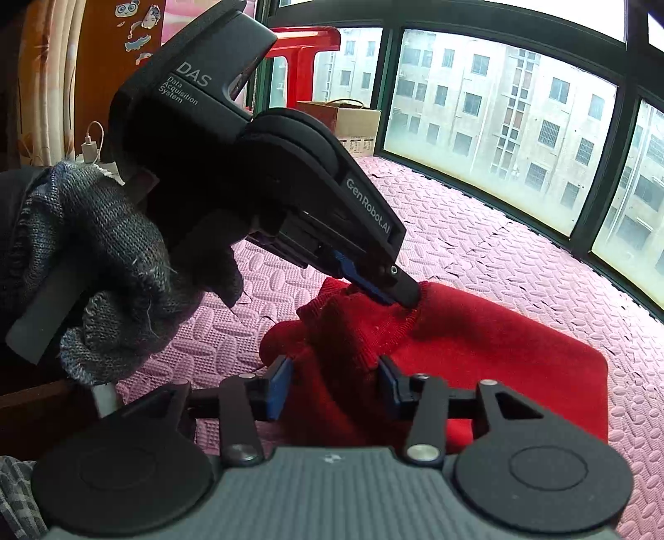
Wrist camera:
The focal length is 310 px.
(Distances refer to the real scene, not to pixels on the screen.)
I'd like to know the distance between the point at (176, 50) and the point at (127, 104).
The straight-line distance between the point at (176, 50) and the point at (127, 104) is 28 millimeters.

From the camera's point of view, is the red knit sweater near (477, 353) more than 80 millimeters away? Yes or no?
Yes.

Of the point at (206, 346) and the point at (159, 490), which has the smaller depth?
Between the point at (206, 346) and the point at (159, 490), the one closer to the camera is the point at (159, 490).

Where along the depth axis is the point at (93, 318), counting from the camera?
Looking through the camera, the point at (93, 318) is about 84 millimeters away.

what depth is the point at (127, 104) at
The distance from the camera to the point at (127, 104) is 77 millimeters.

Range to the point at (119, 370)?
Measured from the camera, the point at (119, 370) is 96 millimeters away.

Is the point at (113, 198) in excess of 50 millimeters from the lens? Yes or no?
Yes.

